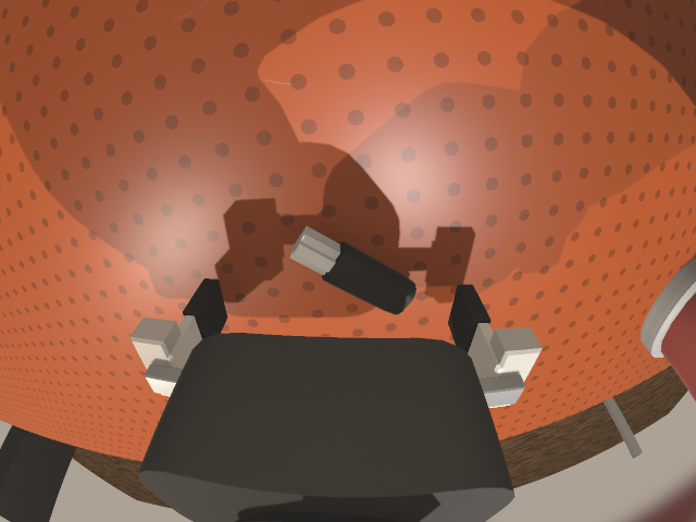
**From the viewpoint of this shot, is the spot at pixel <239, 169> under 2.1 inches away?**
no

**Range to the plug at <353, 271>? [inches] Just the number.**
4.6

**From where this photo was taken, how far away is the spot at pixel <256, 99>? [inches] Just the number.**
3.7

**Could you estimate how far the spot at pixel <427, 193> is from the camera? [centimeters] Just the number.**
11.5

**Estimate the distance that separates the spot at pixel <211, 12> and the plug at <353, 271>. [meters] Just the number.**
0.105

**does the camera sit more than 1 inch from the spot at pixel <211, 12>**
yes

